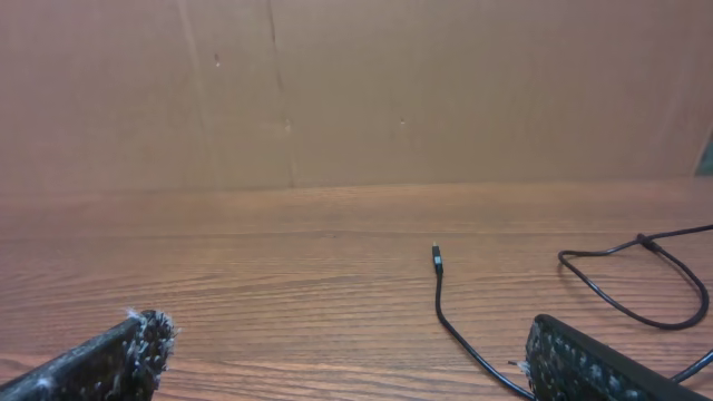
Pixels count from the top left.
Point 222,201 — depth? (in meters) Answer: ~0.625 m
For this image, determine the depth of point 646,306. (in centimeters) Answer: ~33.5 cm
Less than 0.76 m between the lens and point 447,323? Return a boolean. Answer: True
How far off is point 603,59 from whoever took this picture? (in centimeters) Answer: ~51.9 cm
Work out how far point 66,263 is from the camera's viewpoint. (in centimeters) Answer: ~47.8 cm
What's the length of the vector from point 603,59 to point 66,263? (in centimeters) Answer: ~80.0 cm
